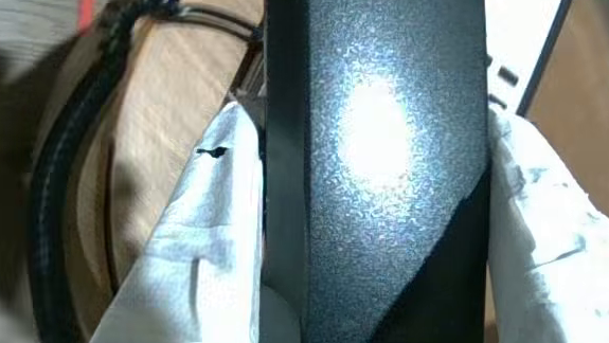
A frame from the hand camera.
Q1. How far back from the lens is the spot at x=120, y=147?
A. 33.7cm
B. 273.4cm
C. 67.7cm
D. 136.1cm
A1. A

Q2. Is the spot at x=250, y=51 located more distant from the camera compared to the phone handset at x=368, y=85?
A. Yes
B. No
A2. A

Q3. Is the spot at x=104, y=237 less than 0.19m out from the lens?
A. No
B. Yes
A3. A

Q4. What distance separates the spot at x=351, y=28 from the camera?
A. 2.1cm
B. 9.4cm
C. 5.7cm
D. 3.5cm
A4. B

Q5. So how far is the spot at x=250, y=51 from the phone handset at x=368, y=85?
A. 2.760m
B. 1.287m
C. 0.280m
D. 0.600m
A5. C

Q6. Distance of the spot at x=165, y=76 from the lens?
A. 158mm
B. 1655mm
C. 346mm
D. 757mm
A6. C

